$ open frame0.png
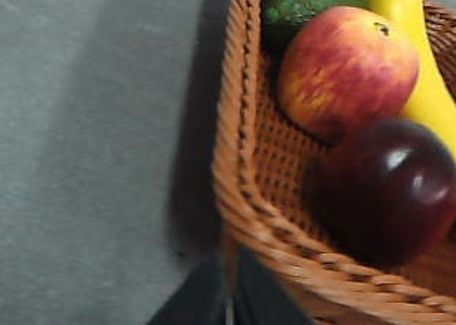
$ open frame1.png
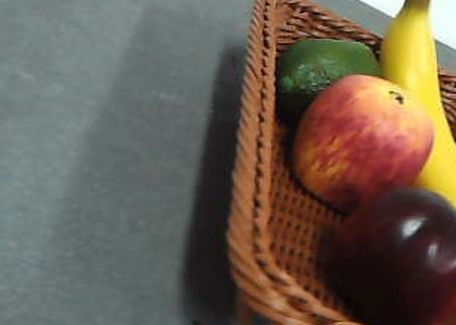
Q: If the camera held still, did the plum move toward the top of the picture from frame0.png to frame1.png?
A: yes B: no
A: B: no
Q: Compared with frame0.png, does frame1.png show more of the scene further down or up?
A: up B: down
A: A: up
